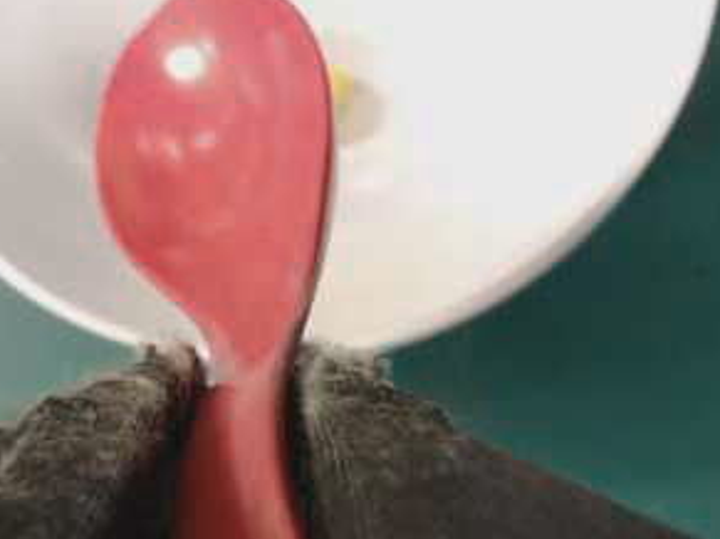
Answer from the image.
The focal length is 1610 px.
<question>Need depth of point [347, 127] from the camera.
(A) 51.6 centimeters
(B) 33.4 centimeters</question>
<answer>(B)</answer>
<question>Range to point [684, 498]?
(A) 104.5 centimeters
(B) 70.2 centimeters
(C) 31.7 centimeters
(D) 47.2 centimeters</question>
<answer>(C)</answer>
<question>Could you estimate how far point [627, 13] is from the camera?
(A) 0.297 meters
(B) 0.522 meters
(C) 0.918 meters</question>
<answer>(A)</answer>
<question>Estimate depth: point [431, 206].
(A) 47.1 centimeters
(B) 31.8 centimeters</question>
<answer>(B)</answer>
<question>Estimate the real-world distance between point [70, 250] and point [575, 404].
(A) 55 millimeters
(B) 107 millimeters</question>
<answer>(B)</answer>
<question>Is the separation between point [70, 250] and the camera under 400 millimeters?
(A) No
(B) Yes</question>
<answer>(B)</answer>
